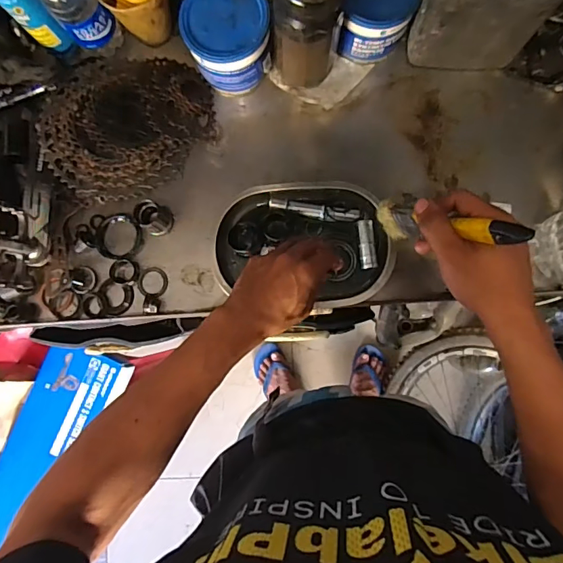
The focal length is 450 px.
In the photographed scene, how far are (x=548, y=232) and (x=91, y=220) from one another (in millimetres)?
566

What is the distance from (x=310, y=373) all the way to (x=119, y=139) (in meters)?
0.982

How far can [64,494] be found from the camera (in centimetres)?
34.2

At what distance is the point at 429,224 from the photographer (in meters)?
0.405

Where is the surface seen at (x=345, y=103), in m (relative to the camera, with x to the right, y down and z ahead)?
(0.084, -0.234, 0.588)

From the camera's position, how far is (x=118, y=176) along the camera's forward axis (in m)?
0.577

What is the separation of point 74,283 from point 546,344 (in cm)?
53.0

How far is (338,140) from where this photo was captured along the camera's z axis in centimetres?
59.0

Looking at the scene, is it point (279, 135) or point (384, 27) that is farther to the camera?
point (279, 135)

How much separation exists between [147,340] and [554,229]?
672 mm

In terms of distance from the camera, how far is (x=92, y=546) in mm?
355

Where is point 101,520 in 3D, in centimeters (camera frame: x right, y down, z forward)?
(-14.4, 19.1, 36.8)

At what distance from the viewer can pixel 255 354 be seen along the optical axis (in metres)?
1.380

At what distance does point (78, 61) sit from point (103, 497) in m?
0.555

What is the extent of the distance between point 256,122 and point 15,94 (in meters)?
0.325

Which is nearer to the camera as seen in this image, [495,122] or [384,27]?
[384,27]

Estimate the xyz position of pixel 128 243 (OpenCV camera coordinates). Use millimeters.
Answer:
(-203, -51, 596)

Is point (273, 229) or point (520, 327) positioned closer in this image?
point (520, 327)

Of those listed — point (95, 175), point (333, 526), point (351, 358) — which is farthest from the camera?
point (351, 358)

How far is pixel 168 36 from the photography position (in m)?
0.596

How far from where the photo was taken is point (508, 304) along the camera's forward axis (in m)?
0.370

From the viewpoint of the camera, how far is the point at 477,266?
37.9 centimetres

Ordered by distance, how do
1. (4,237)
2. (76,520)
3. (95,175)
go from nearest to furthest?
(76,520) → (4,237) → (95,175)
